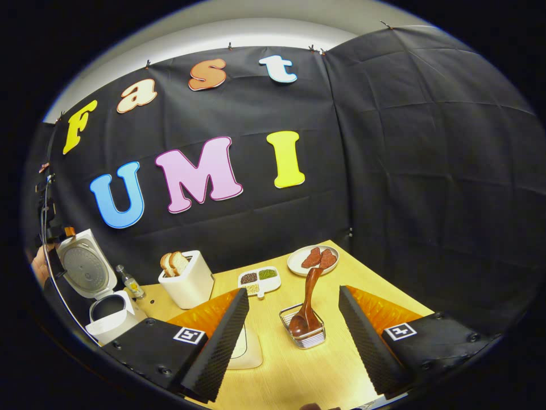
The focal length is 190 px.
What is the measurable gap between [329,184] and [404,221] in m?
0.450

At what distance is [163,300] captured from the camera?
1.821 ft

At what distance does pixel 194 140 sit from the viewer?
72.0cm

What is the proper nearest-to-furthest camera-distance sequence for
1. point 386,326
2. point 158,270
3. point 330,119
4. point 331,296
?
point 386,326 → point 331,296 → point 158,270 → point 330,119

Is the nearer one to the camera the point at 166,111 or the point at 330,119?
the point at 166,111

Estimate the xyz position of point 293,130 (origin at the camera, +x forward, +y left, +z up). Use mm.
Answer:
(836, -96, 422)

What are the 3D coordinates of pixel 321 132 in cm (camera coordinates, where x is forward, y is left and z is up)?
(87.6, -24.8, 43.9)

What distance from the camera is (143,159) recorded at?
658 mm

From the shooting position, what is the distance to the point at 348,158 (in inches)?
35.27

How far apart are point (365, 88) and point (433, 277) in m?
1.145

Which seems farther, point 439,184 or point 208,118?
point 208,118

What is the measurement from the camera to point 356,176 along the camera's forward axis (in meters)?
0.892

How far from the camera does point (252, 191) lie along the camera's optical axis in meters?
0.827

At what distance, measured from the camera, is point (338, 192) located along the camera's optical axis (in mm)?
952

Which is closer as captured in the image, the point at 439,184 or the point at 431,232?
the point at 439,184

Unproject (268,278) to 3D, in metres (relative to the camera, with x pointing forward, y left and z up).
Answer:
(0.613, 0.022, -0.301)

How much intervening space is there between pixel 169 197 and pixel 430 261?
125.4cm

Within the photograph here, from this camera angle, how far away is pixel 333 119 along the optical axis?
883 mm

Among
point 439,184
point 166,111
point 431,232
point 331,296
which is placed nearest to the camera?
point 331,296

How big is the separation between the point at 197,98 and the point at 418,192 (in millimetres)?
1136

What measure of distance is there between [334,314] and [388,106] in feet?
3.198

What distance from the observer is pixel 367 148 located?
79.2 cm

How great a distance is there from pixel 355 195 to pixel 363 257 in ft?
1.394
